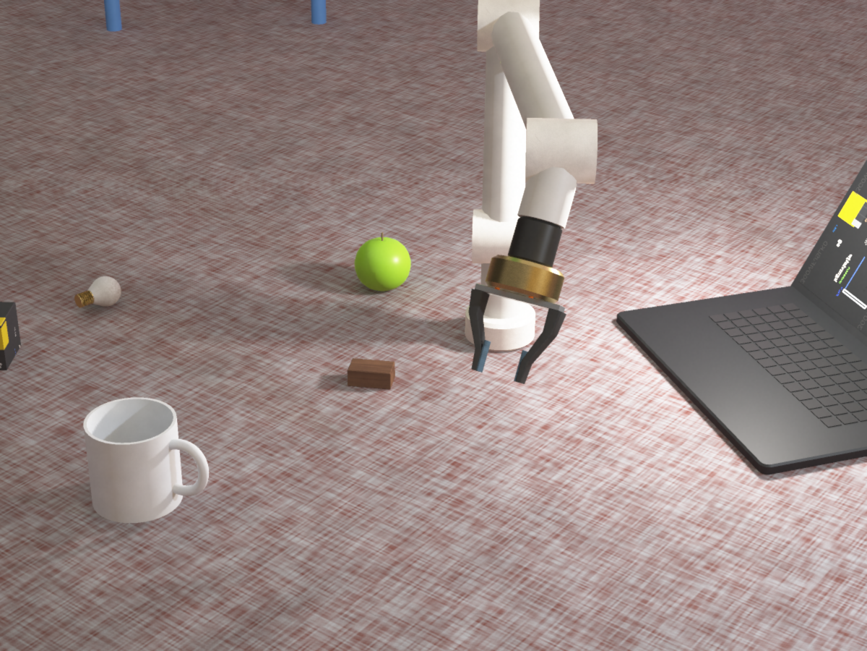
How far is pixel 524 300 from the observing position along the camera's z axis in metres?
1.451

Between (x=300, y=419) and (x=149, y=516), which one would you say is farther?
(x=300, y=419)

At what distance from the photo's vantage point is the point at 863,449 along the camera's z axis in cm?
155.1

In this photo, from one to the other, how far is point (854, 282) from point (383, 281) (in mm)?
553

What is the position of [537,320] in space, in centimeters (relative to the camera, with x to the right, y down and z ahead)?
(12.2, -0.6, 182.2)

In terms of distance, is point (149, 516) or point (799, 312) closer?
point (149, 516)

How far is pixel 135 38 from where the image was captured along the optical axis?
2.814m

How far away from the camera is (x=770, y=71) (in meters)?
2.663

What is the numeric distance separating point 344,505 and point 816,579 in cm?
44.1

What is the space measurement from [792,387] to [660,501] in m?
0.261

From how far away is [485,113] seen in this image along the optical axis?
169.7cm

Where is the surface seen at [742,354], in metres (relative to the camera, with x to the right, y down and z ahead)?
(0.345, 0.033, 1.724)

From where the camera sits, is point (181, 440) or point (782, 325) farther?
point (782, 325)

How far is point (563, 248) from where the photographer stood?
200.5cm

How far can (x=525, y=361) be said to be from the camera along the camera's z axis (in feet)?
4.743

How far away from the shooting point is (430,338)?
5.845ft

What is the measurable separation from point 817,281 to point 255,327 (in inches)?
26.38
